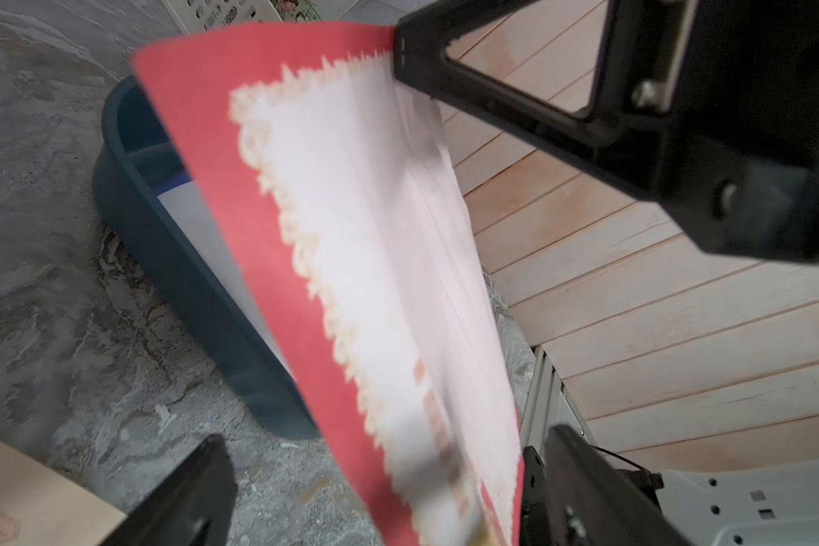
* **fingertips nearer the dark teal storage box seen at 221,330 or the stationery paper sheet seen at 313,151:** the stationery paper sheet
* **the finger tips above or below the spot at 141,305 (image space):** below
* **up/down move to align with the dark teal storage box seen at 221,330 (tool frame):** down: 5.6 cm
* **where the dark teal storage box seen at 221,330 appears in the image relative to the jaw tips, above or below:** above
